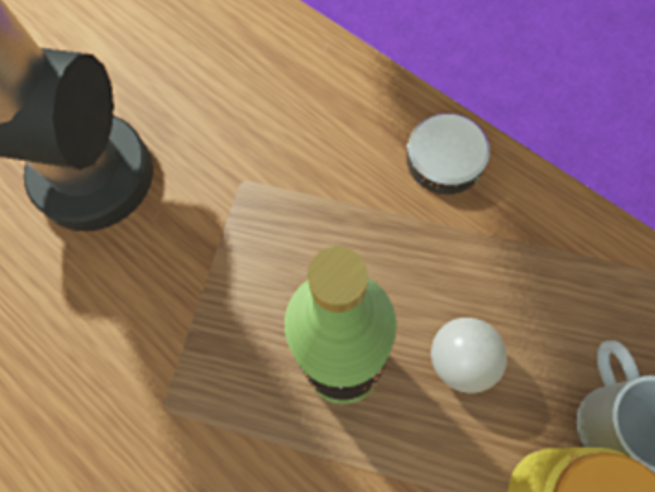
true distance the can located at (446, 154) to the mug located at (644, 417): 12 inches
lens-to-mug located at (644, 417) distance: 21 inches
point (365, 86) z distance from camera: 27 inches
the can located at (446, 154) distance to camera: 24 inches
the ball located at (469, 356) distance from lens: 20 inches
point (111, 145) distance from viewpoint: 24 inches
